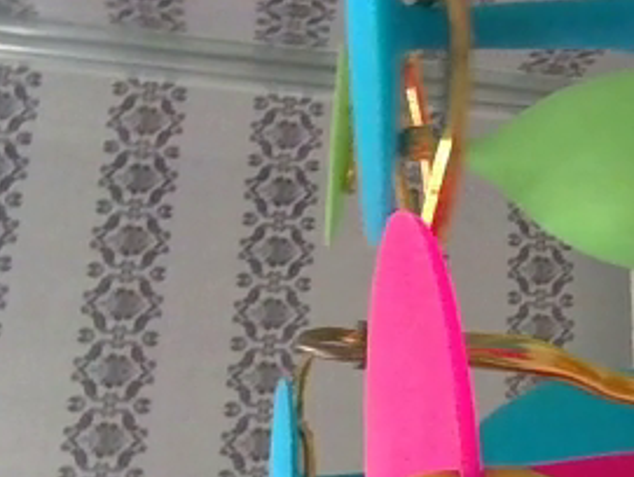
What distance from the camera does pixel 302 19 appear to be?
85.8cm

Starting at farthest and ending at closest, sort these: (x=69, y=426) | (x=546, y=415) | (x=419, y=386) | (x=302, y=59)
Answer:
(x=302, y=59) > (x=69, y=426) > (x=546, y=415) > (x=419, y=386)

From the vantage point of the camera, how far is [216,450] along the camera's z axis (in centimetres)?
87.0

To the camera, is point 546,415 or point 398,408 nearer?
point 398,408

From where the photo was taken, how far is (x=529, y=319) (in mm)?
920

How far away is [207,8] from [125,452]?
40.4cm

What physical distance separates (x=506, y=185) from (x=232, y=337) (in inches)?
22.91

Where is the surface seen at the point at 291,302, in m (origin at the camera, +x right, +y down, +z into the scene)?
(-0.022, 0.060, 0.903)

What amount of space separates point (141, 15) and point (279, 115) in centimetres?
16.2

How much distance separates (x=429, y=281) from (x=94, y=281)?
0.808m

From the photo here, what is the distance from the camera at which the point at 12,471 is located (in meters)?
0.852

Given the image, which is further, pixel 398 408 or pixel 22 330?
pixel 22 330

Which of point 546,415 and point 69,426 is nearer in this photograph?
point 546,415

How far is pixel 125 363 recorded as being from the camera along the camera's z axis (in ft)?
2.880

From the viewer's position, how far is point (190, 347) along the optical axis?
34.86 inches

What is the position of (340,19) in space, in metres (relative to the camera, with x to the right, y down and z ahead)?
(0.023, -0.205, 0.857)

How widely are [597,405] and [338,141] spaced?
0.132 meters

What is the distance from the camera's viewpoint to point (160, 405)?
873 millimetres

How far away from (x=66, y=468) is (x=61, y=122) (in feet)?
1.039

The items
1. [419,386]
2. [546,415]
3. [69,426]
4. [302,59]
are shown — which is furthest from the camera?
[302,59]

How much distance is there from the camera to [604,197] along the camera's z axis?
313 mm

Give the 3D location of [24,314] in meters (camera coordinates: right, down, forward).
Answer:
(-0.257, 0.066, 0.878)

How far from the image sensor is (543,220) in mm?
337
